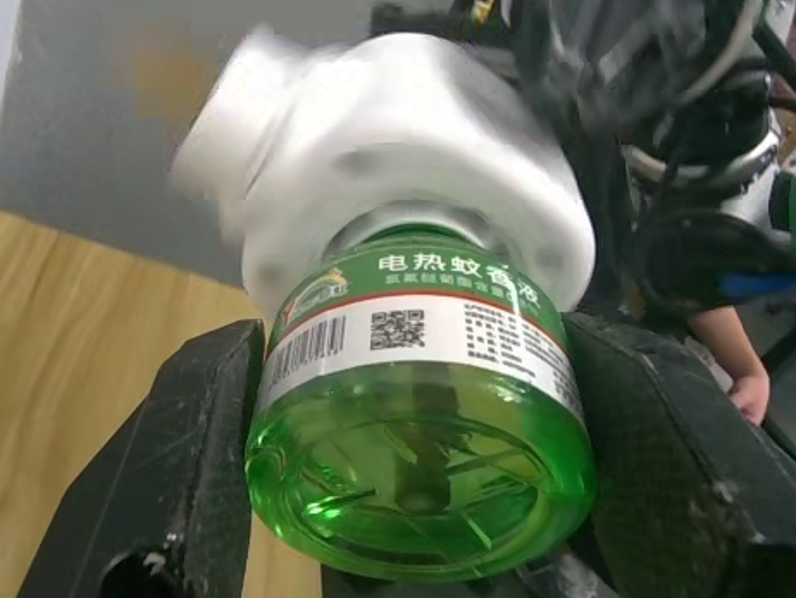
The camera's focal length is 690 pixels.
Prompt: Does the green liquid bottle surpass 2cm in width? Yes or no?
Response: yes

Prompt: Estimate depth: the green liquid bottle. I need it in centimeters. Roughly is fine.
Response: approximately 7cm

